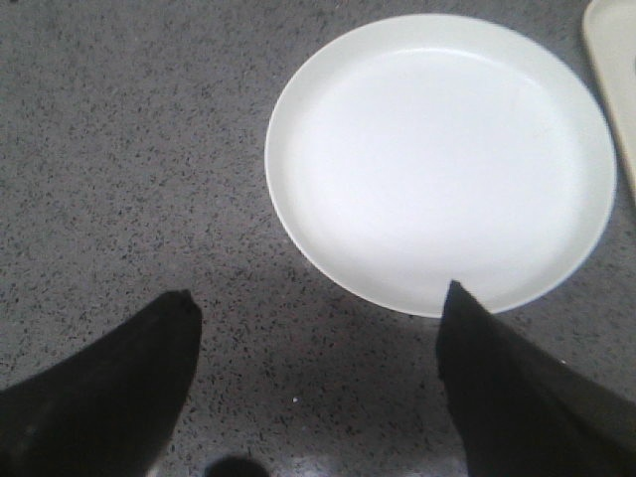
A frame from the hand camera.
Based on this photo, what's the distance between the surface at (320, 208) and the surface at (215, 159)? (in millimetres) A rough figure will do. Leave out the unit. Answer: 76
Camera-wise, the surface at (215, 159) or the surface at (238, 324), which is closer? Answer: surface at (238, 324)
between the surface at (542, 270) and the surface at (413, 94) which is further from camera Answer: surface at (413, 94)
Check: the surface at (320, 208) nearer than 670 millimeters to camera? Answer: yes
